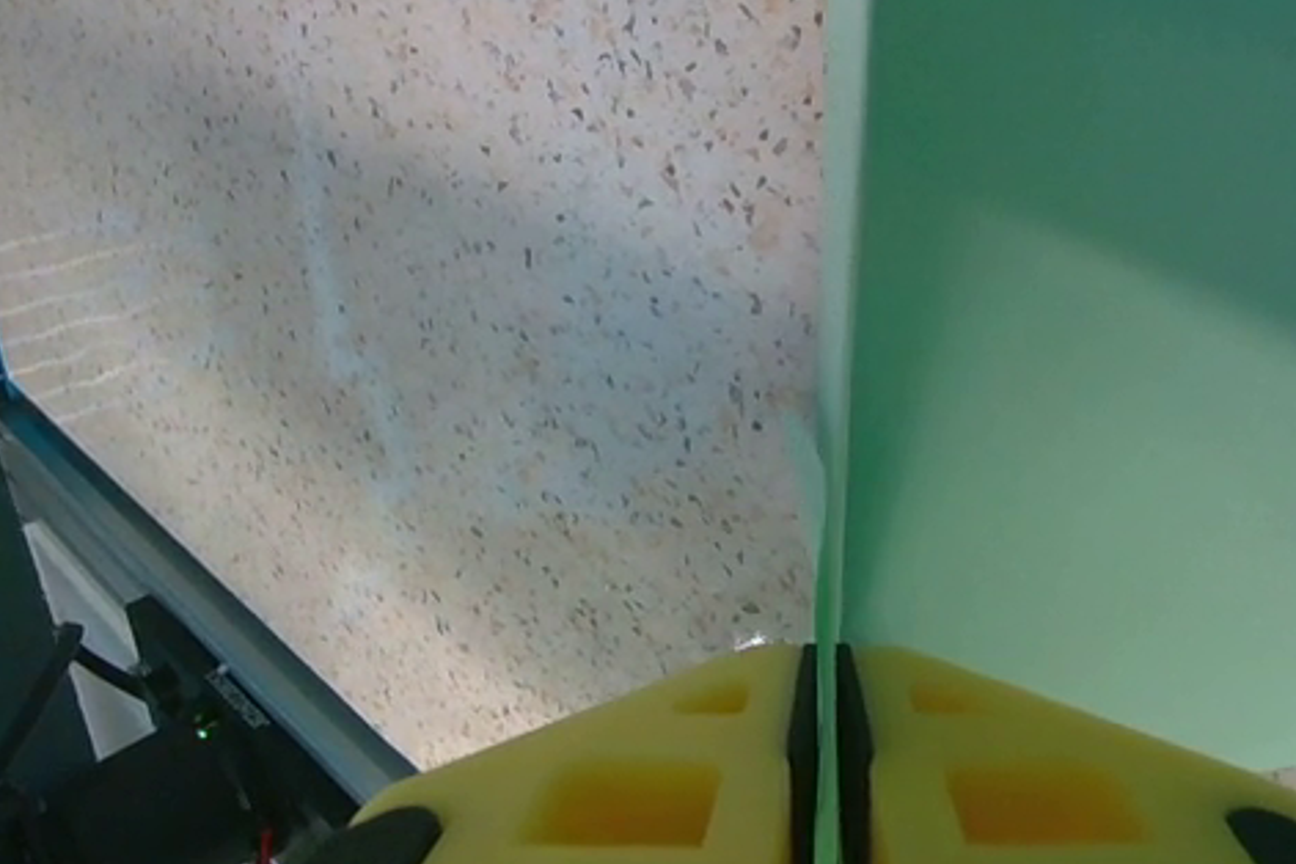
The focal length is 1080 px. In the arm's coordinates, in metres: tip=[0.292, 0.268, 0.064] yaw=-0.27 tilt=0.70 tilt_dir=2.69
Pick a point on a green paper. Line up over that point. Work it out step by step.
Green paper: at (1256, 180)
Spot straight below the gripper: (1081, 479)
Error right in the picture ≈ 0.015 m
Error up in the picture ≈ 0.038 m
Picture right, in the arm's axes = (cos(yaw), sin(yaw)) = (cos(-0.27), sin(-0.27)) = (0.964, -0.267)
Picture up, in the arm's axes = (-sin(yaw), cos(yaw)) = (0.267, 0.964)
Move = error right * picture right + error up * picture up = 0.015 * (0.964, -0.267) + 0.038 * (0.267, 0.964) = (0.025, 0.033) m
Target = tip + move = (0.292, 0.268) + (0.025, 0.033) = (0.317, 0.301) m
Distance to move = sqrt(0.025^2 + 0.033^2) = 0.041 m
Lined up already (within 0.02 m)? 0.041 >= 0.02, so no
